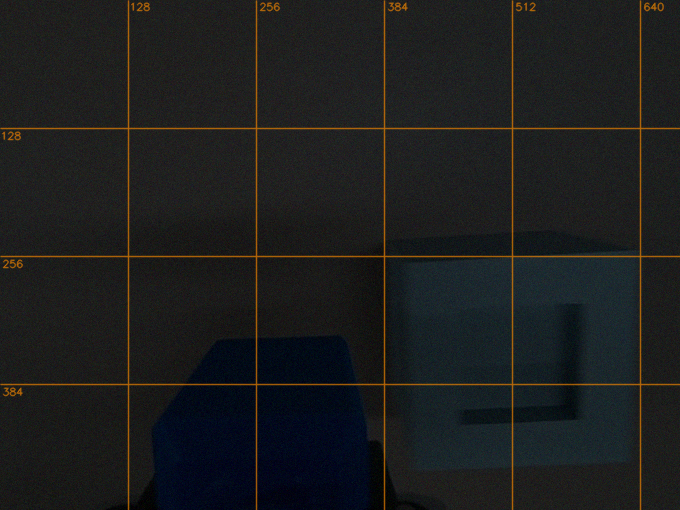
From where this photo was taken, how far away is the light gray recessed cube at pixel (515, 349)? around 22.9 cm
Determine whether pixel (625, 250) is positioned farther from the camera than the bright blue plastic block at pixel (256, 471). yes
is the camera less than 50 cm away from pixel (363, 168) yes
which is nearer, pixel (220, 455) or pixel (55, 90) pixel (220, 455)
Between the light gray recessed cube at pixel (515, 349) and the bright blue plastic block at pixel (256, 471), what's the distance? around 15.2 cm
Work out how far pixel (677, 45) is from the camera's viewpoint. around 27.6 cm
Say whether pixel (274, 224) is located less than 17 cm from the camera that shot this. no
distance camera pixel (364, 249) around 28.7 cm
